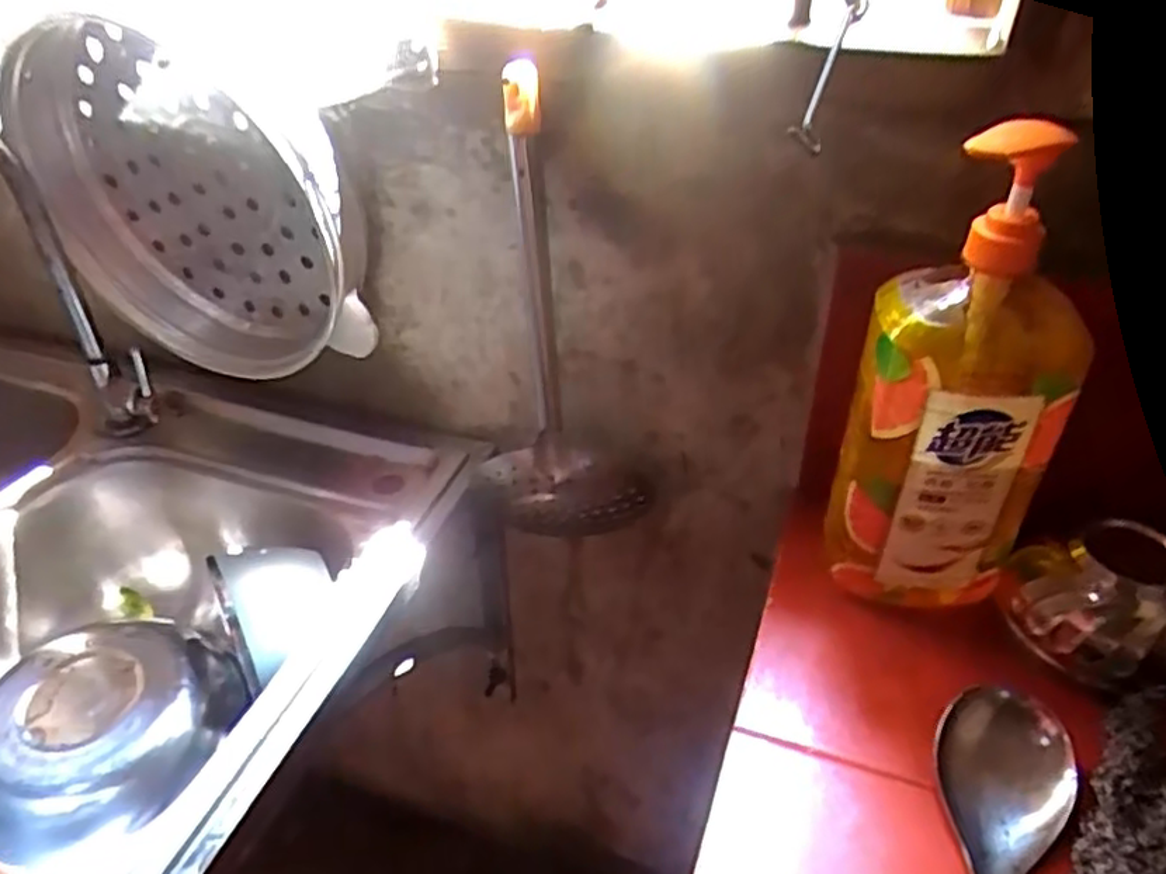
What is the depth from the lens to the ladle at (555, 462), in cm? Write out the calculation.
Edge pixels: (504, 65), (630, 524)
Real size across the view: about 34.7 cm
Size in the image = sqrt((630 - 504)^2 + (524 - 65)^2) = 476 px
Focal length: about 850 px
Depth = focal length * real size / size in the image = 850 * 34.7 / 476 = 62.0 cm
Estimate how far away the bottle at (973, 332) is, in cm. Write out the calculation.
Edge pixels: (1031, 118), (919, 607)
Real size across the view: about 28.3 cm
Size in the image = sqrt((1031 - 919)^2 + (607 - 118)^2) = 502 px
Depth = focal length * real size / size in the image = 850 * 28.3 / 502 = 47.9 cm
